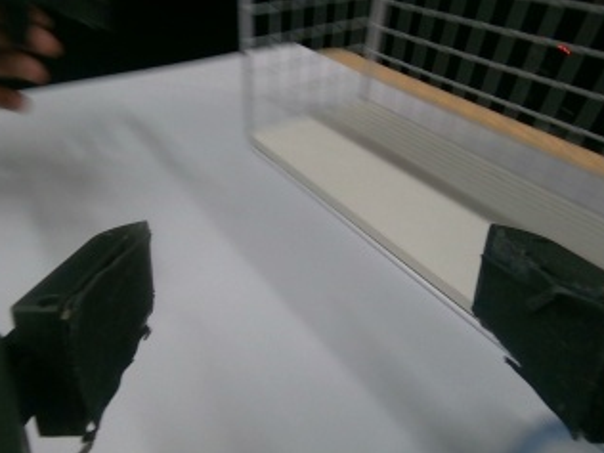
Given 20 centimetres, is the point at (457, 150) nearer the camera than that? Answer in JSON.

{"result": false}

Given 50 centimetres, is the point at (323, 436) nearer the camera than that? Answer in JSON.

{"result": true}

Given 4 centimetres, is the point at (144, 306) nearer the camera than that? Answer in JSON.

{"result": false}

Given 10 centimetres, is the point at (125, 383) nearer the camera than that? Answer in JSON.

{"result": false}

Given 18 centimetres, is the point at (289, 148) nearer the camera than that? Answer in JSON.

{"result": false}

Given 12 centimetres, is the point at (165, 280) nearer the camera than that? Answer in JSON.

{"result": false}

